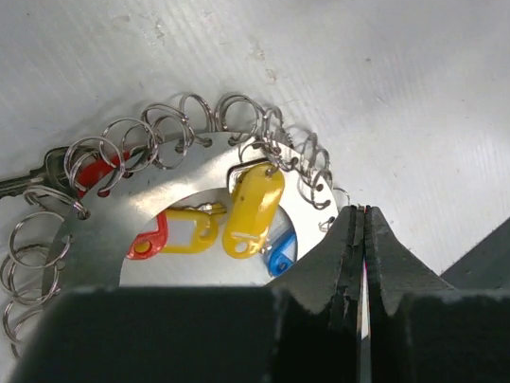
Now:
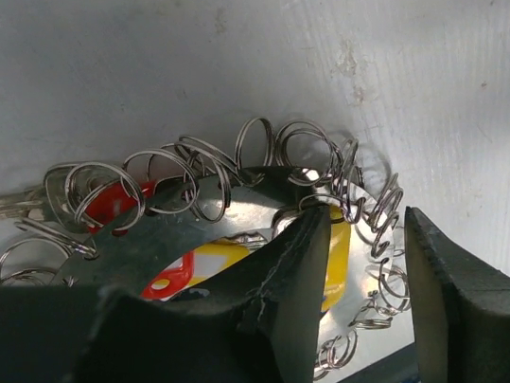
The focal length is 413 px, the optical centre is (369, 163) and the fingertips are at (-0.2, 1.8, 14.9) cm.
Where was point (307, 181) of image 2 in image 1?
[246, 143]
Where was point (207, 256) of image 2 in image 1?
[178, 220]
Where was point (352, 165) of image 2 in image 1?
[280, 131]
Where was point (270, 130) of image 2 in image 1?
[205, 105]
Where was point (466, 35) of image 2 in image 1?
[341, 23]
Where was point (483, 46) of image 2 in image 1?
[357, 30]
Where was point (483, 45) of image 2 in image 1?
[356, 29]
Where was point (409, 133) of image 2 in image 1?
[320, 104]
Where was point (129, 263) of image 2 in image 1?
[113, 222]
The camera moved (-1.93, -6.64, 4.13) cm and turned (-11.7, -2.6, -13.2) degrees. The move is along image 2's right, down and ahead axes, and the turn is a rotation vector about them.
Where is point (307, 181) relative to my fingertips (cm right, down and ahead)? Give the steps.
Match in image 1: (246, 143)
Lens distortion: small
Corrected for the turn = (246, 143) rotated by (11.7, 2.6, 13.2) degrees = (280, 31)
Disparity in y = 31 - 181 = -150 px
Pixels from centre = 31 - 163 = -132 px
Depth = (focal length × move down - pixels from centre × move ahead) / disparity = (413 × (-6.64) - (-132) × 4.13) / (-150) = (-2742.32 - (-545.16)) / (-150) = -2197.16 / (-150) = 14.6 cm
Right of the camera = (x - centre x) × depth / focal length = (307 - 369) × 14.6 / 413 = -2.2 cm
Down from the camera = (y - centre y) × depth / focal length = (181 - 163) × 14.6 / 413 = 0.6 cm
Offset = (right, down, depth) - fingertips = (-2.2, 0.6, 14.6) - (-0.2, 1.8, 14.9) = (-2.0, -1.2, -0.3) cm
Between the fingers? maybe
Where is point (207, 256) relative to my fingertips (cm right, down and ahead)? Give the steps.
Match in image 1: (178, 220)
Lens distortion: small
Corrected for the turn = (178, 220) rotated by (11.7, 2.6, 13.2) degrees = (201, 93)
Disparity in y = 93 - 256 = -163 px
Pixels from centre = 93 - 163 = -70 px
Depth = (focal length × move down - pixels from centre × move ahead) / disparity = (413 × (-6.64) - (-70) × 4.13) / (-163) = (-2742.32 - (-289.1)) / (-163) = -2453.22 / (-163) = 15.1 cm
Right of the camera = (x - centre x) × depth / focal length = (207 - 369) × 15.1 / 413 = -5.9 cm
Down from the camera = (y - centre y) × depth / focal length = (256 - 163) × 15.1 / 413 = 3.4 cm
Offset = (right, down, depth) - fingertips = (-5.9, 3.4, 15.1) - (-0.2, 1.8, 14.9) = (-5.7, 1.6, 0.2) cm
Between the fingers? no
